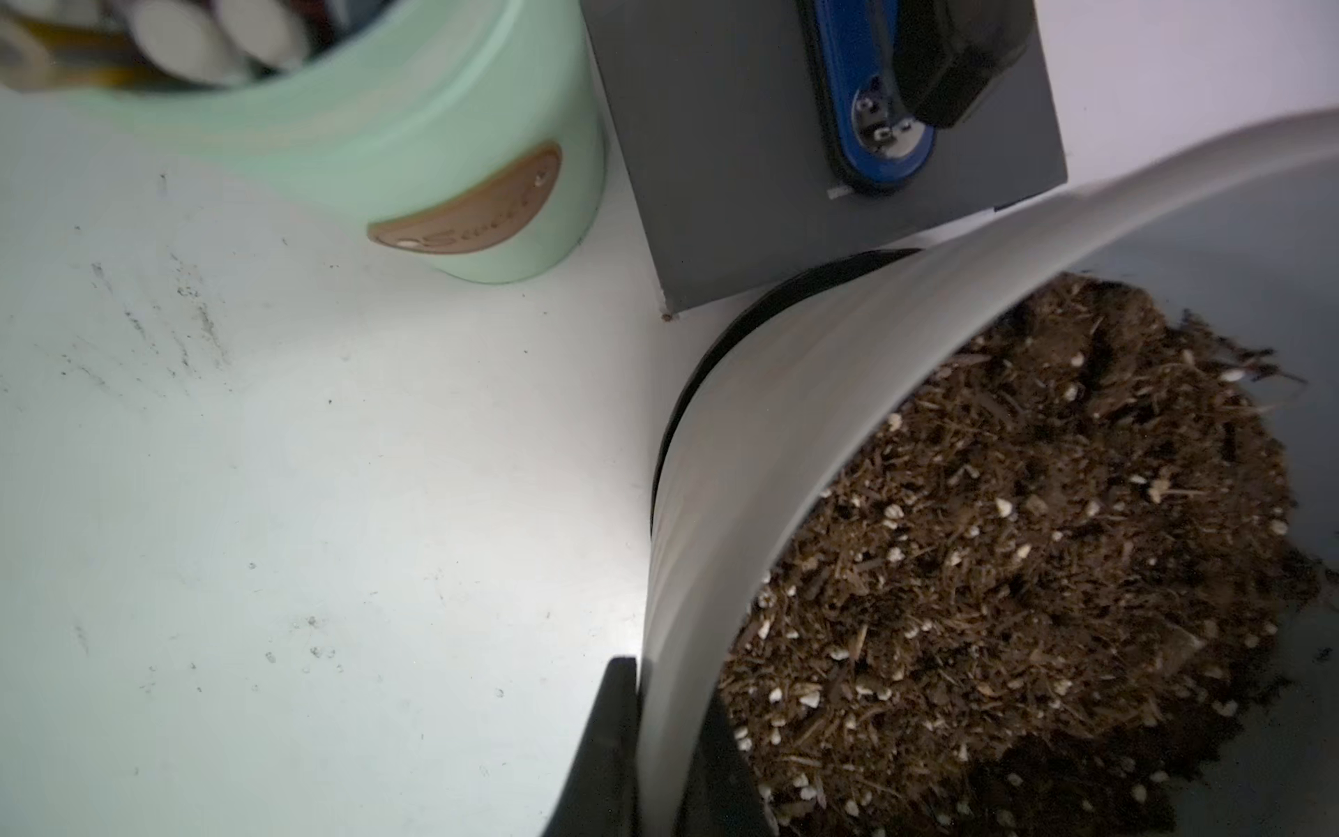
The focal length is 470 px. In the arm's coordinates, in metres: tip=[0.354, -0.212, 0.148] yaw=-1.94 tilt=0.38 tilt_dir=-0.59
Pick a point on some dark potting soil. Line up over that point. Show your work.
Dark potting soil: pixel (1001, 649)
Spot straight below the gripper: (661, 679)
Gap right in the picture: about 0.137 m
Gap up in the picture: about -0.043 m (as if seen from straight overhead; perspective puts the point's pixel above the landing spot)
Picture right, in the arm's axes = (cos(yaw), sin(yaw)) = (cos(-1.94), sin(-1.94)) = (-0.361, -0.933)
Picture up, in the arm's axes = (-sin(yaw), cos(yaw)) = (0.933, -0.361)
Move = gap right * picture right + gap up * picture up = 0.137 * (-0.361, -0.933) + (-0.043) * (0.933, -0.361) = (-0.090, -0.112) m
New position = tip + move = (0.354, -0.212) + (-0.090, -0.112) = (0.264, -0.324) m
Distance to move = sqrt((-0.090)^2 + (-0.112)^2) = 0.144 m
Lined up to begin with (within 0.02 m)? 0.144 >= 0.02, so no
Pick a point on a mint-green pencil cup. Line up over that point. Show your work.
Mint-green pencil cup: pixel (434, 132)
Spot straight below the gripper: (661, 679)
Gap right in the picture: about -0.043 m
Gap up in the picture: about 0.101 m
Picture right, in the arm's axes = (cos(yaw), sin(yaw)) = (cos(-1.94), sin(-1.94)) = (-0.361, -0.933)
Picture up, in the arm's axes = (-sin(yaw), cos(yaw)) = (0.933, -0.361)
Move = gap right * picture right + gap up * picture up = -0.043 * (-0.361, -0.933) + 0.101 * (0.933, -0.361) = (0.110, 0.004) m
New position = tip + move = (0.354, -0.212) + (0.110, 0.004) = (0.464, -0.208) m
Distance to move = sqrt(0.110^2 + 0.004^2) = 0.110 m
Lined up to begin with (within 0.02 m)? 0.110 >= 0.02, so no
